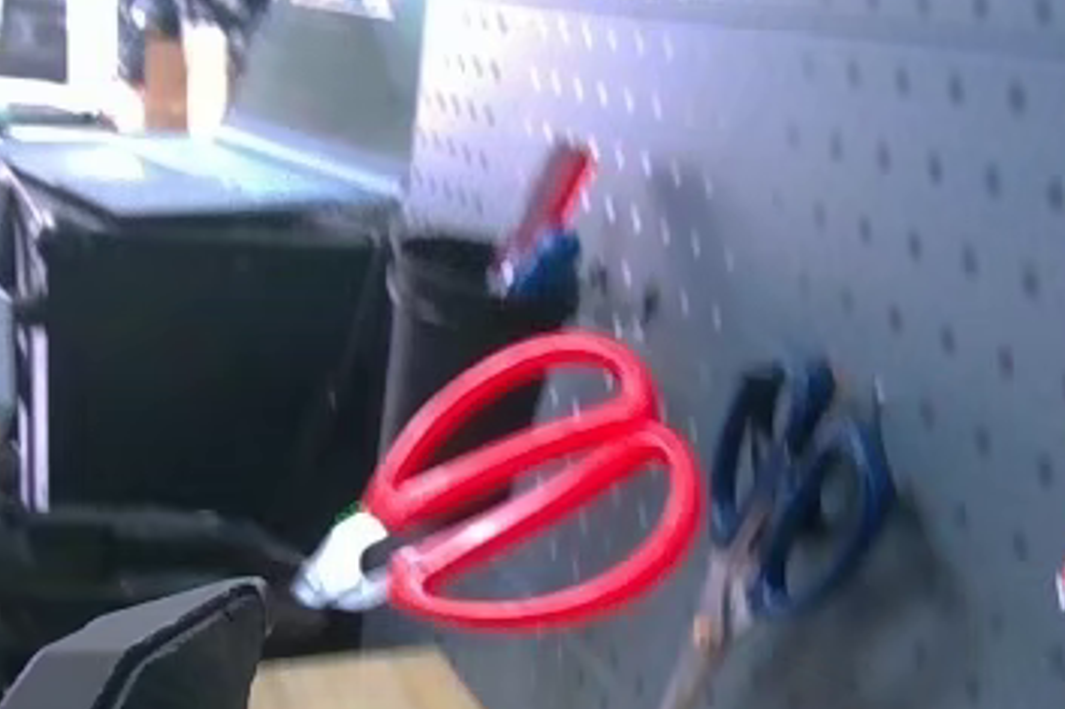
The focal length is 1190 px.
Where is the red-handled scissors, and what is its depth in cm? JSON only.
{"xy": [610, 438], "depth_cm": 29.0}
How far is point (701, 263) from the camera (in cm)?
45.0
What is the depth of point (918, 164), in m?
0.352
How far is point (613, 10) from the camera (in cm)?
51.8
